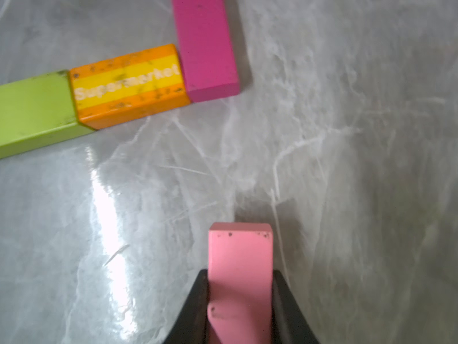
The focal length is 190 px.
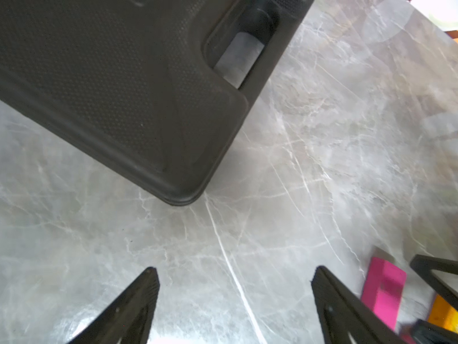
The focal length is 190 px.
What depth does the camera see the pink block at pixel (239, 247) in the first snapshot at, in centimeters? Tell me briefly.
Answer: About 8.4 cm.
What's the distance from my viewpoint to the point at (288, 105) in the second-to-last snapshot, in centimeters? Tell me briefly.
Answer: About 11.8 cm from the camera.
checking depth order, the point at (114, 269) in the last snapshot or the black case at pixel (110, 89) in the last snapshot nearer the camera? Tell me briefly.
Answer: That would be the black case at pixel (110, 89) in the last snapshot.
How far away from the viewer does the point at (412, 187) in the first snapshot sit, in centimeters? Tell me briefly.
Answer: Somewhere near 11.2 cm.
